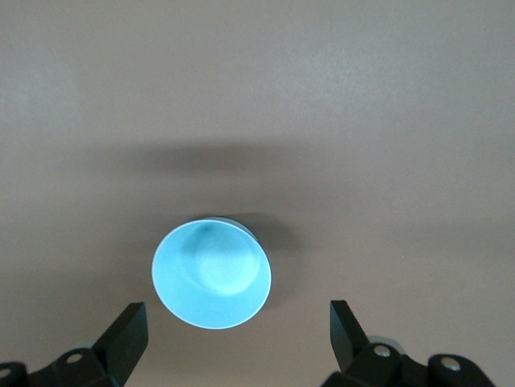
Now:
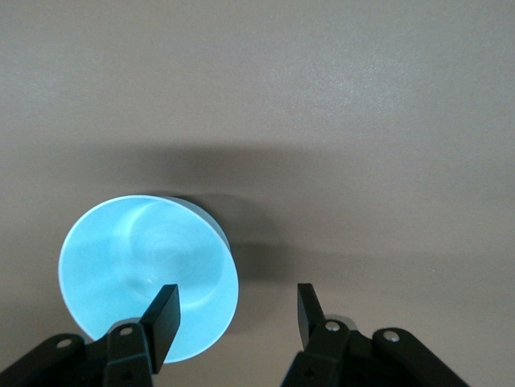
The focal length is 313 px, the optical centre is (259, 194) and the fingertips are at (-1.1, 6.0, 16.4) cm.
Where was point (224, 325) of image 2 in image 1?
[260, 303]
